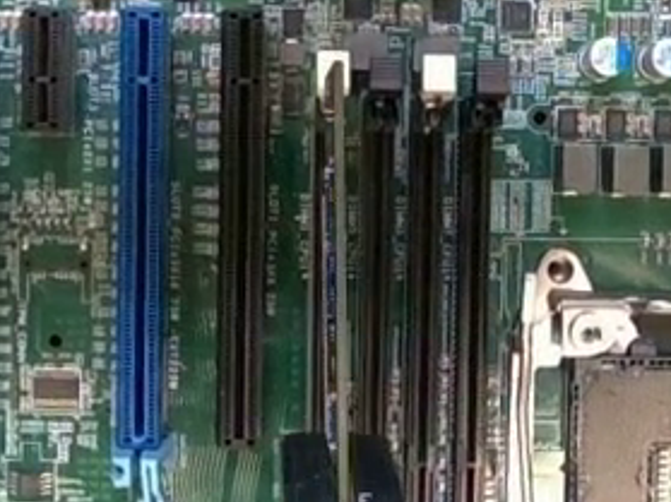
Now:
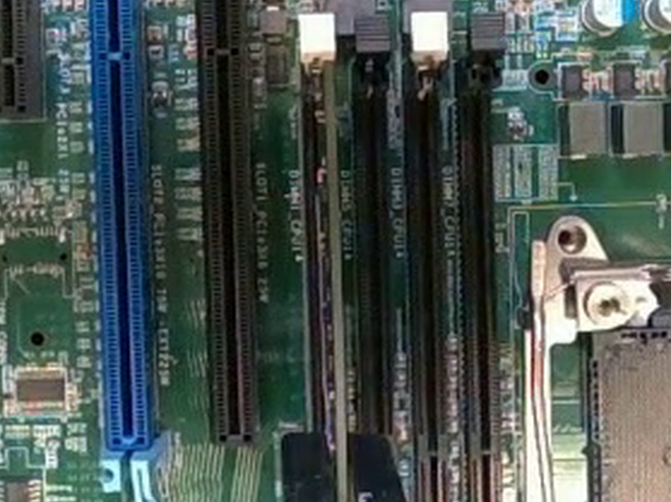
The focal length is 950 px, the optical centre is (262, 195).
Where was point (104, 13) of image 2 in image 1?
[135, 39]
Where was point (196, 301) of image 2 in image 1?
[207, 311]
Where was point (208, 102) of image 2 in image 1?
[228, 126]
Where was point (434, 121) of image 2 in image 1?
[437, 154]
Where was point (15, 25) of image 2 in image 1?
[51, 45]
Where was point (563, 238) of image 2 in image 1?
[553, 269]
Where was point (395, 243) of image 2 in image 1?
[396, 266]
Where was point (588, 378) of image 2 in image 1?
[569, 400]
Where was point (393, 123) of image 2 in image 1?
[399, 154]
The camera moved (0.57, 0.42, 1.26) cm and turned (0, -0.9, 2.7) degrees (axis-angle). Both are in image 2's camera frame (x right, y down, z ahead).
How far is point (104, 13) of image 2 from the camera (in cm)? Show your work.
In image 1: (135, 39)
Lens distortion: small
Without the rotation = (135, 39) rotated by (0, 0.9, -2.7) degrees = (143, 45)
Parallax in x = 143 - 104 = 39 px
Pixels from centre = 143 - 262 = -119 px
Depth = (focal length · move right - pixels from centre · move ahead) / parallax = (950 · 0.57 - (-119) · 1.26) / 39 = (541.5 - (-149.94)) / 39 = 691.44 / 39 = 17.7 cm
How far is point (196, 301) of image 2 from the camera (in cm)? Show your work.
In image 1: (207, 311)
Lens distortion: small
Without the rotation = (207, 311) rotated by (0, 0.9, -2.7) degrees = (227, 313)
Parallax in x = 227 - 196 = 31 px
Pixels from centre = 227 - 262 = -35 px
Depth = (focal length · move right - pixels from centre · move ahead) / parallax = (950 · 0.57 - (-35) · 1.26) / 31 = (541.5 - (-44.1)) / 31 = 585.6 / 31 = 18.9 cm
